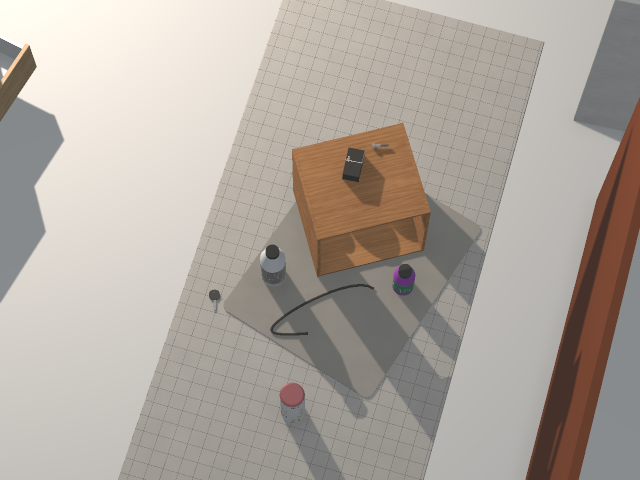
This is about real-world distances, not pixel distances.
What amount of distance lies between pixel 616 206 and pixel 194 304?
3.240 ft

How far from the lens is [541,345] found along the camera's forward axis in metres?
4.53

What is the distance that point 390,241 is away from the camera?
374.5 centimetres

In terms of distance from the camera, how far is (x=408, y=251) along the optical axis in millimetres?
3737

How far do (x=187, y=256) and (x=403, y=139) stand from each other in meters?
1.20

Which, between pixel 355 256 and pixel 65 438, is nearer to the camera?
pixel 355 256

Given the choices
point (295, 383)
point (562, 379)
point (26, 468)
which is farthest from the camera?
point (26, 468)

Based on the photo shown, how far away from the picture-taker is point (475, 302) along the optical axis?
457.7 centimetres

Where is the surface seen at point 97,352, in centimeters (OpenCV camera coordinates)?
(-60.0, 30.4, 452.2)

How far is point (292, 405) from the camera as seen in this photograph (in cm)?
348.4

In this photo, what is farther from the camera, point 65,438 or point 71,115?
point 71,115

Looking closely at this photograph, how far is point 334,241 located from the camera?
3744 mm

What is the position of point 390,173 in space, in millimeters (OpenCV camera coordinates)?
(150, -141, 3558)

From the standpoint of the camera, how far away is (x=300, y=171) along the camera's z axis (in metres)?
3.56

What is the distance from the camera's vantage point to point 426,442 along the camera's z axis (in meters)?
3.59

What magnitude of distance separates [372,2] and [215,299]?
824 millimetres

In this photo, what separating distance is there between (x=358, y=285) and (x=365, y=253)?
3.02 inches
